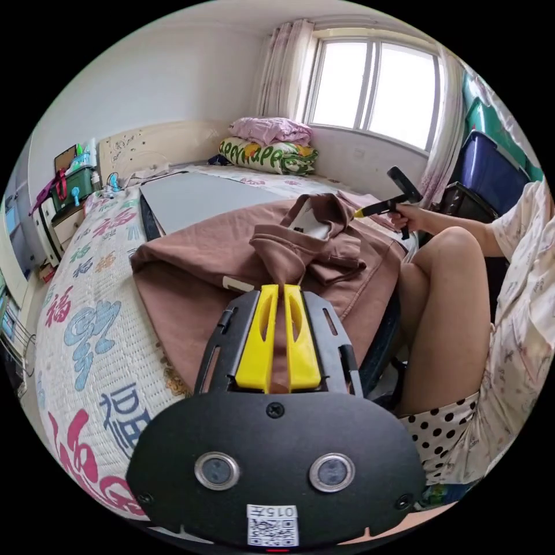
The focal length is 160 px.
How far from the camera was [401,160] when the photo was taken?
3.617 feet

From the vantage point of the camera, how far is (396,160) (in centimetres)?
113.9

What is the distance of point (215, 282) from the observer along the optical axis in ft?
0.894

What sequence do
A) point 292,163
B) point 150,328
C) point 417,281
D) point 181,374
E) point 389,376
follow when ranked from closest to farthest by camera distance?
1. point 181,374
2. point 150,328
3. point 417,281
4. point 389,376
5. point 292,163

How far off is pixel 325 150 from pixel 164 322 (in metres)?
2.343

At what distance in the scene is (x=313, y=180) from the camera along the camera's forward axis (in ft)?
5.169

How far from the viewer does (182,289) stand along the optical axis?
28.6 centimetres

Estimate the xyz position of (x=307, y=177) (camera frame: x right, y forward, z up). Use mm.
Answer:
(314, 1669, 1243)

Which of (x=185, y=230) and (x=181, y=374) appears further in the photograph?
(x=185, y=230)

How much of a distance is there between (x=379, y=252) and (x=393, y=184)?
1548mm

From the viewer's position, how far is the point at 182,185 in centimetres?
86.3

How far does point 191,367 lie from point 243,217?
1.265 feet

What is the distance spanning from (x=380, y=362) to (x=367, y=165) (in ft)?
6.605

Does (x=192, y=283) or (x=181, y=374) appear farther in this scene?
(x=192, y=283)

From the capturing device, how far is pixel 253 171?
1502 mm

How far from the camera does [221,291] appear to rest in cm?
28.9

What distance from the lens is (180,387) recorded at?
0.581 feet

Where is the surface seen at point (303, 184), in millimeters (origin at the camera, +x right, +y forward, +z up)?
(189, 1241, 852)

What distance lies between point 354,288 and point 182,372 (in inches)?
13.59

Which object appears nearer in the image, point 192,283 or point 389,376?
point 192,283

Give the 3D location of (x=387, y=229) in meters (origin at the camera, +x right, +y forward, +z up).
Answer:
(0.575, 0.738, 0.290)

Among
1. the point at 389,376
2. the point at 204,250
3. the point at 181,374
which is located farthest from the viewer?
the point at 389,376

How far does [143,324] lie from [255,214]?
394 millimetres
